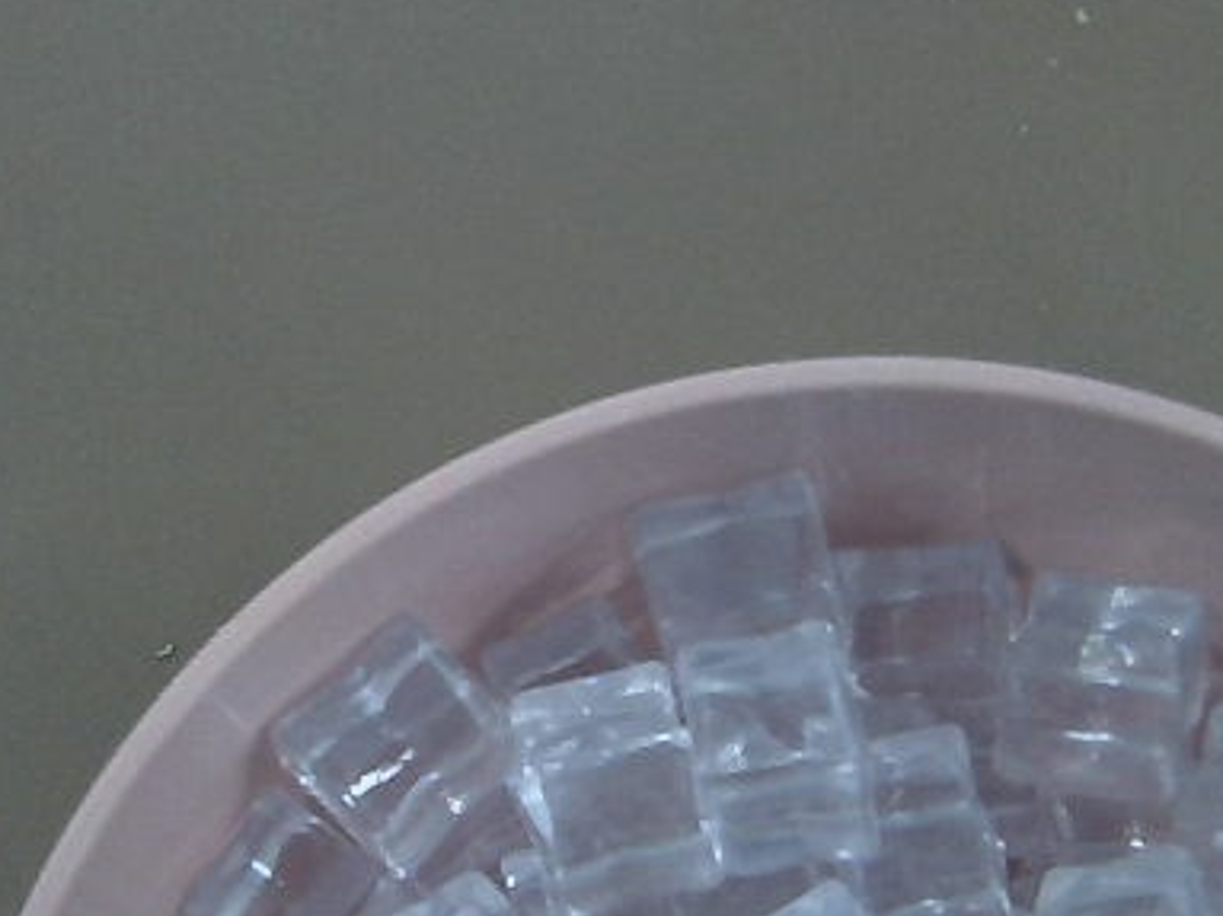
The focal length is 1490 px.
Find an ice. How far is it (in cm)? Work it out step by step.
Position in the image: (777, 745)
Endpoints: (756, 637), (798, 863)
Size in the image = √((798 − 756)² + (863 − 637)²) = 230 px
Physical size ≈ 2.9 cm
Distance = focal length × physical size ÷ size in the image = 1490 × 2.9 ÷ 230 = 18.8 cm
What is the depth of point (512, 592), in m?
0.196
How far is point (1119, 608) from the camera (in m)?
0.195
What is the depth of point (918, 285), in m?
0.268
